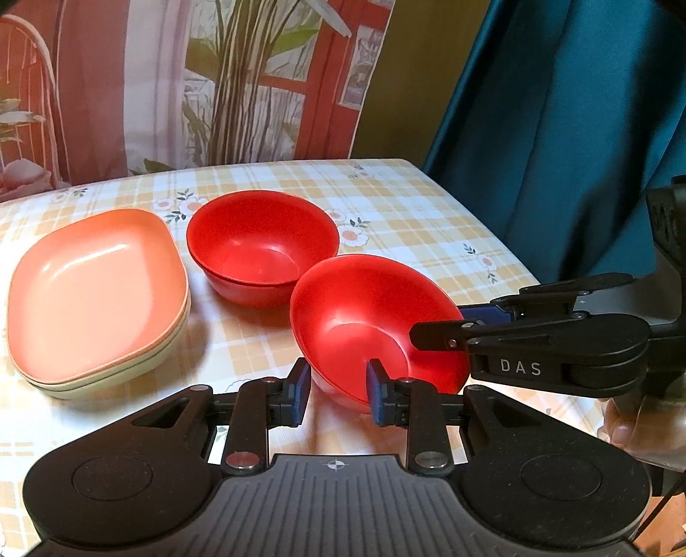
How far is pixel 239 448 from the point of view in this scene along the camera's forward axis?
0.064m

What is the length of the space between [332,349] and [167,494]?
0.169 m

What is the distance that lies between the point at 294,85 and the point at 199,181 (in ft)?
0.722

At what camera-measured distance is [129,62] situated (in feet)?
0.974

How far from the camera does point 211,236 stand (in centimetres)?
25.4

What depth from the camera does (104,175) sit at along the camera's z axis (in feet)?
1.351

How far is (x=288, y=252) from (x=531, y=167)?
34.9 cm

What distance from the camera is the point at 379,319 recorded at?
231 mm

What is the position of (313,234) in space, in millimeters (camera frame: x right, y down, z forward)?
(-19, -48, 278)

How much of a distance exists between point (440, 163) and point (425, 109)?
0.139 metres

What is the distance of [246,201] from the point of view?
10.75 inches

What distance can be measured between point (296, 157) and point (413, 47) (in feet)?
1.048

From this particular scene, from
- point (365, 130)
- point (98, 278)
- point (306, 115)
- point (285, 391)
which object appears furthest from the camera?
point (365, 130)

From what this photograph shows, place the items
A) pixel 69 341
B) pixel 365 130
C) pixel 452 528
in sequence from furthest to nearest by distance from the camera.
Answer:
pixel 365 130 > pixel 69 341 > pixel 452 528

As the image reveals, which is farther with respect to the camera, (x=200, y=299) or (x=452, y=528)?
(x=200, y=299)

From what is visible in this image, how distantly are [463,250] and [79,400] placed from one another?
0.435m

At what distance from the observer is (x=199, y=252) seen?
0.232 m

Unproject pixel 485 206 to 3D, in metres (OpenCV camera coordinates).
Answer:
(0.251, -0.138, 0.481)

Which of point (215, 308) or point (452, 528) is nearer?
point (452, 528)

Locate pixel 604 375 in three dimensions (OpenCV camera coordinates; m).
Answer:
(0.100, 0.032, 0.084)

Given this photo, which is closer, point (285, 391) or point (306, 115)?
point (285, 391)

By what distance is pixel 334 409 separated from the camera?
21.0 centimetres

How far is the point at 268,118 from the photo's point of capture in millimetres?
455
